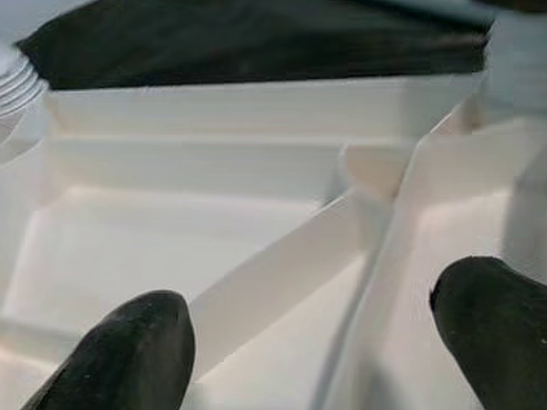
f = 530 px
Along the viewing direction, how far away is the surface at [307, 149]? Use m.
0.23
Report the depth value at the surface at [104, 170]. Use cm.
28
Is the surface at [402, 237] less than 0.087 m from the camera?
No
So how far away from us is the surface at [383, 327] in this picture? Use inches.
7
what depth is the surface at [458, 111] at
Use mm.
212
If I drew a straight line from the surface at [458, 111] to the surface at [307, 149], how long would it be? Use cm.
6
